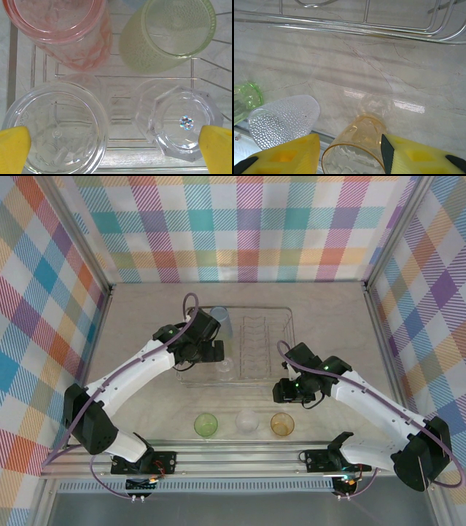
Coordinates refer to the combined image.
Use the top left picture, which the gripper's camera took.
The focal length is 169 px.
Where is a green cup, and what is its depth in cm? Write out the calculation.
Position in the image: (171, 23)
Edges: (143, 4), (189, 58)
Span in pixels = √((189 − 143)² + (58 − 4)²) = 71 px
Actual span ≈ 5.4 cm
Distance from the camera = focal length × actual span / span in pixels = 169 × 5.4 / 71 = 12.9 cm
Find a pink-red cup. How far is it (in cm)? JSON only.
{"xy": [55, 6], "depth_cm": 10.0}
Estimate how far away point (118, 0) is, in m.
0.266
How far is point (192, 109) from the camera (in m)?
0.152
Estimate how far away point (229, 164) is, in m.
0.072
